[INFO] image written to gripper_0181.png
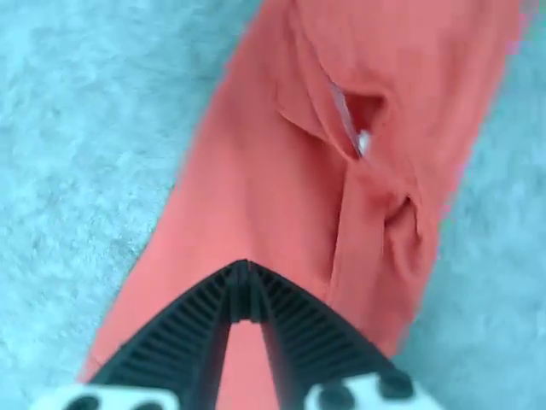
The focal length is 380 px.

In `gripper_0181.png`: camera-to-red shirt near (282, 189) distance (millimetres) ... 202
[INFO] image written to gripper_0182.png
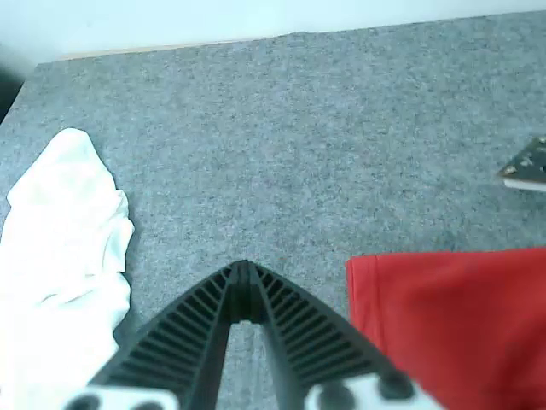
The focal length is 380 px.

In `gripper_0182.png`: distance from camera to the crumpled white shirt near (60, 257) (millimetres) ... 343
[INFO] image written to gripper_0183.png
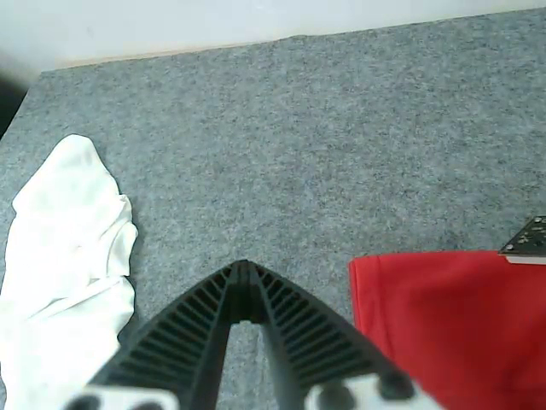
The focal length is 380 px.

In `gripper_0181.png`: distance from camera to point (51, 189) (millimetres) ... 222
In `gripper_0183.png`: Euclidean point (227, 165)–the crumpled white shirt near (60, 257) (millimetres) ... 176
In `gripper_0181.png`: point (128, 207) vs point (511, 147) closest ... point (511, 147)
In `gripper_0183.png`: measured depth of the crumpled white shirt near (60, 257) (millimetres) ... 351
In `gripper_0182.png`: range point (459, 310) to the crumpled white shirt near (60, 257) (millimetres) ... 328
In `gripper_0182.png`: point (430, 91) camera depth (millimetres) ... 376
